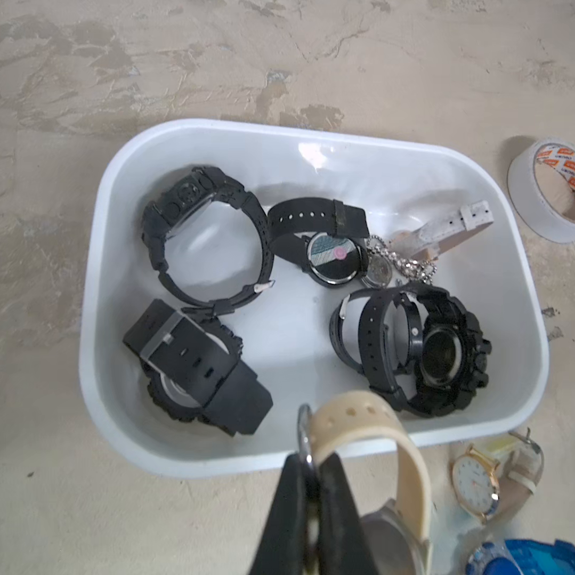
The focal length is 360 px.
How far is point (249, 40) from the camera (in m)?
0.30
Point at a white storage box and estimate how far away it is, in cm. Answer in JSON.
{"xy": [410, 183], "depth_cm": 25.9}
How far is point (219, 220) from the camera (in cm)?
24.0
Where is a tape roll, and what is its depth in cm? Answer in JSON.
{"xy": [552, 151], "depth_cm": 33.6}
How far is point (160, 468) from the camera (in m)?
0.14
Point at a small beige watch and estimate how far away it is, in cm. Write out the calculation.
Location: (502, 493)
Edge pixels: (454, 491), (543, 465)
Apparent size = √((543 - 454)² + (491 - 465)²) = 93 px
Real size ≈ 6.2 cm
Distance = focal length · real size / apparent size = 360 · 6.2 / 93 = 24.0 cm
